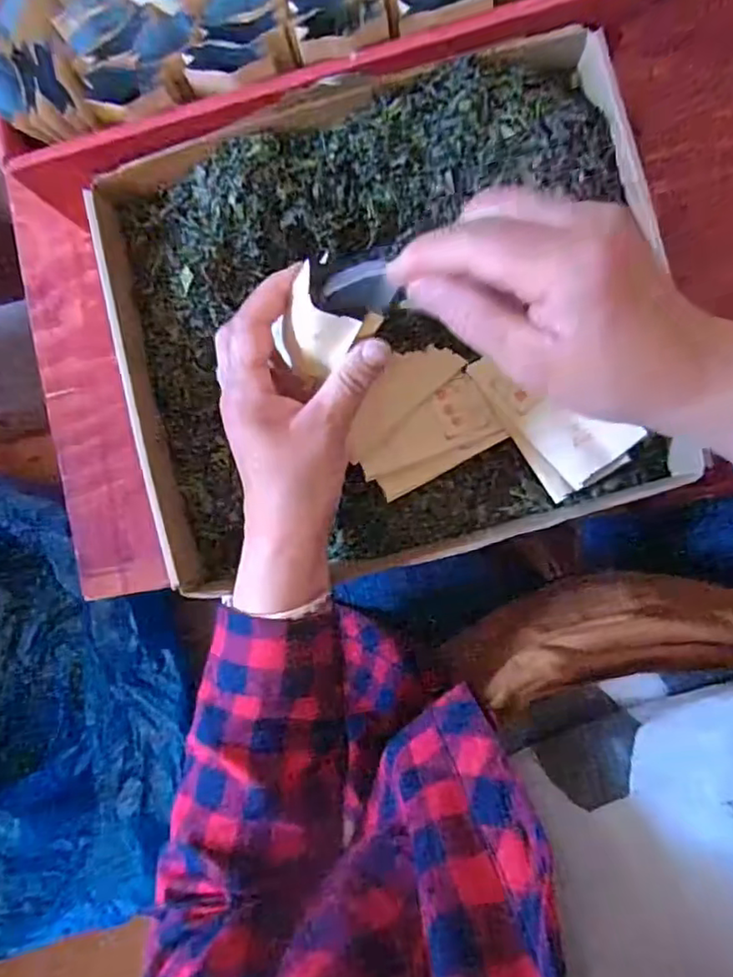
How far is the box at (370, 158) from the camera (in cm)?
40.1
